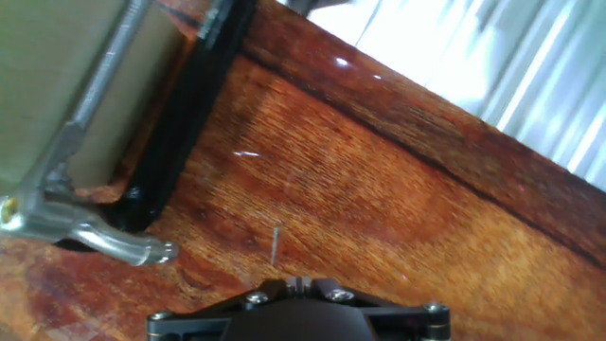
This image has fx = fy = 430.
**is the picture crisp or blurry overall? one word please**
blurry

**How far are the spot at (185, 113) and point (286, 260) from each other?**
163 mm or so.

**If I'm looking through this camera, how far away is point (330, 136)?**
395 mm.

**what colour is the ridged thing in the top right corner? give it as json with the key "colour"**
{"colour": "silver"}

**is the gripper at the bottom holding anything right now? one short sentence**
it doesn't look like it's holding anything.

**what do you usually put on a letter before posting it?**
a stamp

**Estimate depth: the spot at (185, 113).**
Roughly 384 mm.

